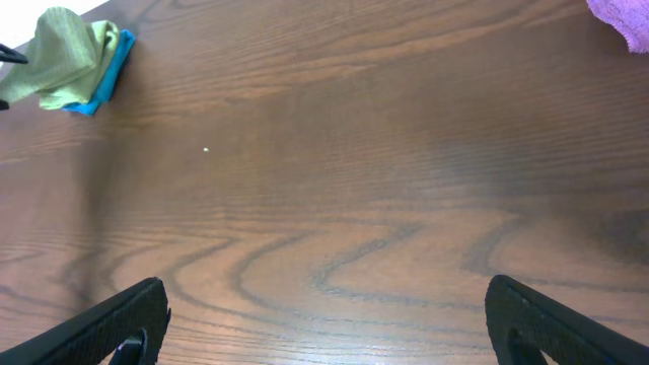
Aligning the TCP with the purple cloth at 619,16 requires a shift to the right.
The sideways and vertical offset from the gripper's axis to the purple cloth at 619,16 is 0.236 meters right and 0.082 meters up.
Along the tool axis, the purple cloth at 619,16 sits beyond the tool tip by 0.222 meters.
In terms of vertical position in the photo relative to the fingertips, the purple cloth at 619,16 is further up.
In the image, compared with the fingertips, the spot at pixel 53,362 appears lower.
